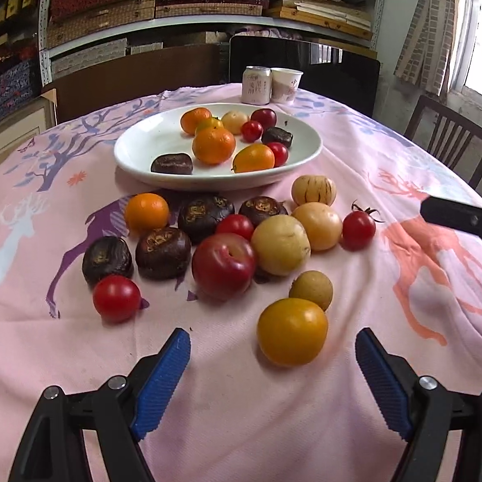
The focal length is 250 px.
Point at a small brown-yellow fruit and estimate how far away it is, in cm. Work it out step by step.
Position in the image: (313, 286)
Opposite edges: (294, 280), (332, 295)
Size in pixels = √((332 − 294)² + (295 − 280)²) = 41 px
True size ≈ 2.5 cm
Depth = focal length × true size ÷ size in pixels = 250 × 2.5 ÷ 41 = 15.2 cm
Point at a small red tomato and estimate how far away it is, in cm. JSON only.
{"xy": [117, 297], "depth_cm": 12.8}
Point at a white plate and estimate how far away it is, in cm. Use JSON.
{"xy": [156, 136], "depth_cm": 29.1}
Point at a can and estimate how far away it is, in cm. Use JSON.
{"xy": [256, 78], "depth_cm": 42.4}
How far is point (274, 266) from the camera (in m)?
0.159
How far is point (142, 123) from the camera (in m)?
0.280
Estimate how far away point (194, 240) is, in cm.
18.4
